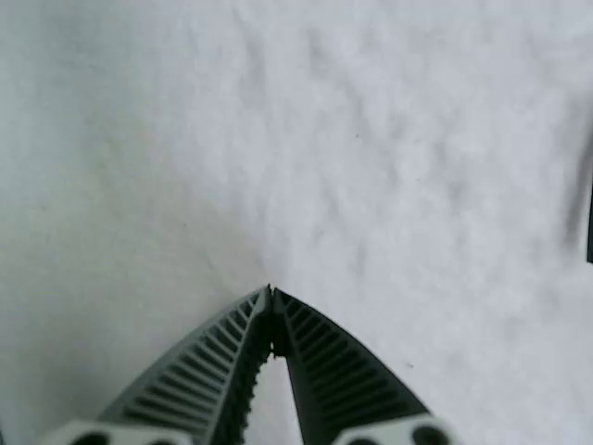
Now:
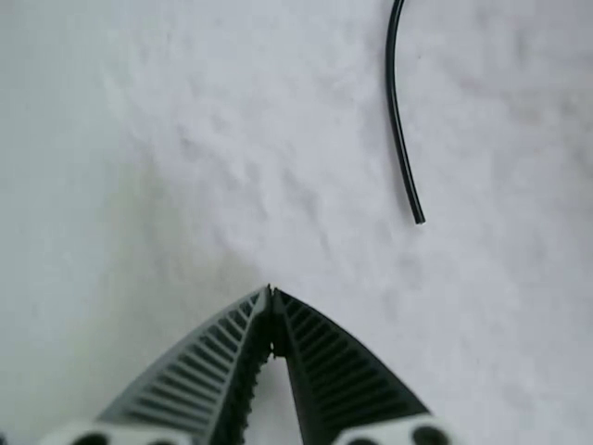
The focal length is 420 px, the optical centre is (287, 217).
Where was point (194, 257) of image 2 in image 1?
[285, 206]
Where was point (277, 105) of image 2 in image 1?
[461, 54]
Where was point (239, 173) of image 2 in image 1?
[378, 124]
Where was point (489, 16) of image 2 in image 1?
out of view
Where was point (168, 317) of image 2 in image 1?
[230, 264]
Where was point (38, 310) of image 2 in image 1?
[47, 204]
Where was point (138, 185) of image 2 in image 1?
[234, 93]
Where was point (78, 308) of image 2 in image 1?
[107, 219]
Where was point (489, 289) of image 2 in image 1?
out of view
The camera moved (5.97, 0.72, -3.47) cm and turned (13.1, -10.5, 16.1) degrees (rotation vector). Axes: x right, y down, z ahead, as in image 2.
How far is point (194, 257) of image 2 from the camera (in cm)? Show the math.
In image 1: (285, 206)
Lens distortion: small
With the camera's turn undone = (285, 206) rotated by (-13.1, 10.5, -16.1) degrees = (374, 293)
Disparity in x = 374 - 194 = 180 px
Pixels from centre = 374 - 287 = 87 px
Depth = (focal length · move right - pixels from centre · move ahead) / disparity = (420 · 5.97 - 87 · (-3.47)) / 180 = (2507.4 - (-301.89)) / 180 = 2809.29 / 180 = 15.6 cm
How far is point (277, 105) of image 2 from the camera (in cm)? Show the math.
In image 1: (461, 54)
Lens distortion: small
With the camera's turn undone = (461, 54) rotated by (-13.1, 10.5, -16.1) degrees = (500, 95)
Disparity in x = 500 - 277 = 223 px
Pixels from centre = 500 - 287 = 213 px
Depth = (focal length · move right - pixels from centre · move ahead) / disparity = (420 · 5.97 - 213 · (-3.47)) / 223 = (2507.4 - (-739.11)) / 223 = 3246.51 / 223 = 14.6 cm
